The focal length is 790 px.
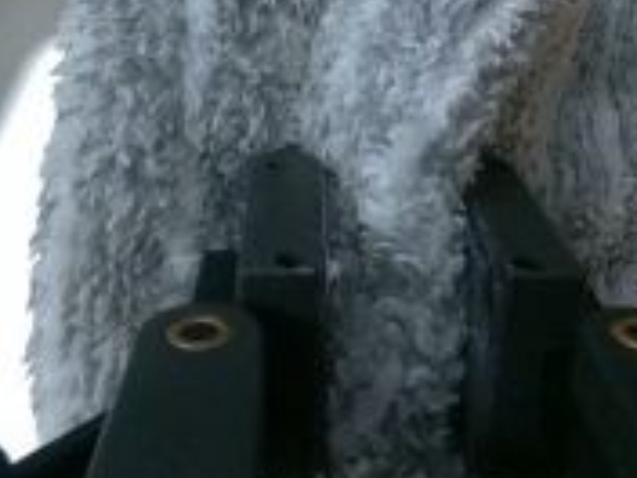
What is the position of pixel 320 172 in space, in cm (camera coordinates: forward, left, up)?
(9.4, 0.0, 0.8)

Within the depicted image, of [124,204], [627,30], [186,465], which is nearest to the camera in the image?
[186,465]

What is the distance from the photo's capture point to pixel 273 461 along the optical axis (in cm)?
8.3

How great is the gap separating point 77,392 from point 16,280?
0.136 meters

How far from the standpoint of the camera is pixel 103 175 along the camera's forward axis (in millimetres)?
110

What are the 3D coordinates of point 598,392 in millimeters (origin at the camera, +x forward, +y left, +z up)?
(68, -24, -13)

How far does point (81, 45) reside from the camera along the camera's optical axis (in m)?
0.113

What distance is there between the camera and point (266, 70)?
10.4 cm

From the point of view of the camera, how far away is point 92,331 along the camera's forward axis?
110 millimetres

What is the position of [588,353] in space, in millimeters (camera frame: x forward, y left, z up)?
(71, -24, -10)

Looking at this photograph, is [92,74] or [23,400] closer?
[92,74]

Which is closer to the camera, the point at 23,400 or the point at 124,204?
the point at 124,204

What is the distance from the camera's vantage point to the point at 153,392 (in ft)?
0.216

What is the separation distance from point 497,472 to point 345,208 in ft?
0.108

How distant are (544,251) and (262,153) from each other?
1.52 inches

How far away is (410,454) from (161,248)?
0.141 feet

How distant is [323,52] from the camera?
0.103 metres

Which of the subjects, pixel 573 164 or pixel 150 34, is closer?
pixel 150 34

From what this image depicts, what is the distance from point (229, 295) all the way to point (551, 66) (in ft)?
0.170

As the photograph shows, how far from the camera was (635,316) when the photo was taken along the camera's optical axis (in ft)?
0.248

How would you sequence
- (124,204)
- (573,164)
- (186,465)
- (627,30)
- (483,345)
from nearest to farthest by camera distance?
1. (186,465)
2. (483,345)
3. (124,204)
4. (573,164)
5. (627,30)

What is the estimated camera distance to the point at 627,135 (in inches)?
5.76

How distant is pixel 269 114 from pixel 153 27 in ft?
0.075
